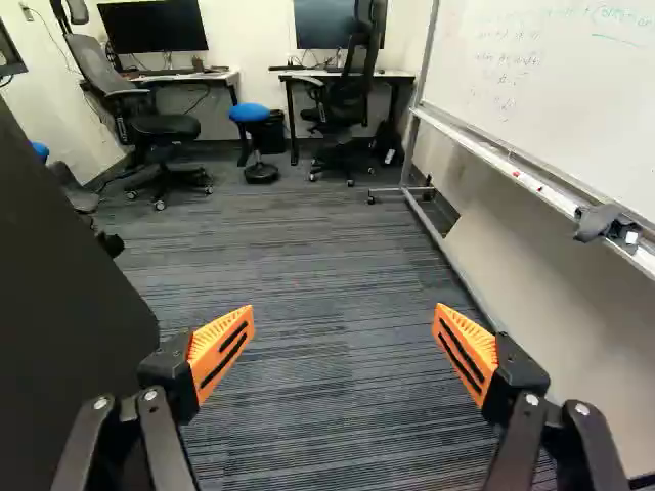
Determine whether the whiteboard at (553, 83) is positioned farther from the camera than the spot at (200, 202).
no

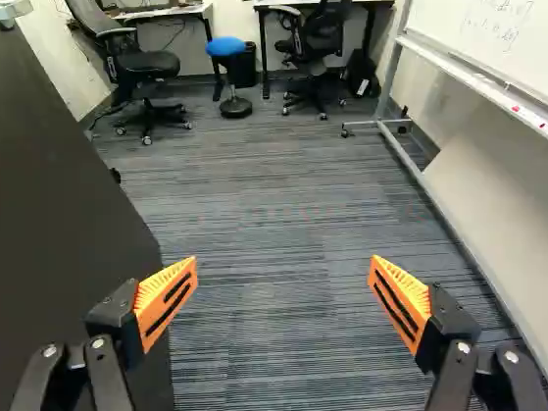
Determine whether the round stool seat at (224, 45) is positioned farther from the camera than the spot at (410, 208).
yes

